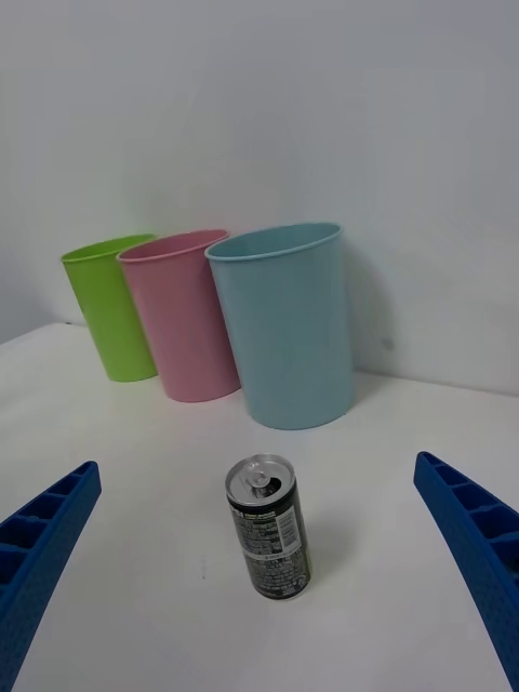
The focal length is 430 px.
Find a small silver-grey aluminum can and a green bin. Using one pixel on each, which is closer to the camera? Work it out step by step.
Small silver-grey aluminum can: at (269, 526), depth: about 29.5 cm
Green bin: at (107, 306), depth: about 67.7 cm
Compare the depths: 29.5 < 67.7
Answer: small silver-grey aluminum can
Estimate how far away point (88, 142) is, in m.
0.756
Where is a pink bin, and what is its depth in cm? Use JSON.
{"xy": [185, 313], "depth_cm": 56.8}
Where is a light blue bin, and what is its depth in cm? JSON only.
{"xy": [287, 321], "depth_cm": 46.3}
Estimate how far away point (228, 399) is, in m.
0.621
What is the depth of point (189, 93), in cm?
59.1
